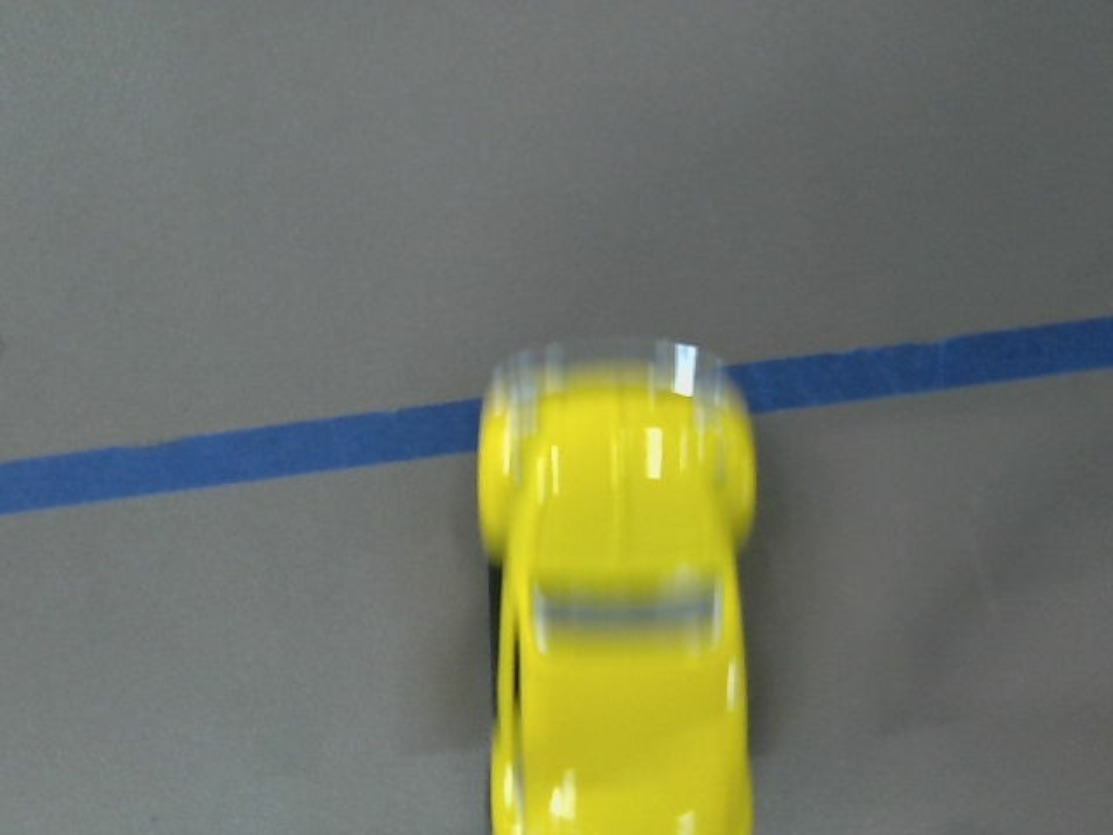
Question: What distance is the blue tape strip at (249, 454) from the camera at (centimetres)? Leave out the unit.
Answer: 15.7

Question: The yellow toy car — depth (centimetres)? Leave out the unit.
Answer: 12.4

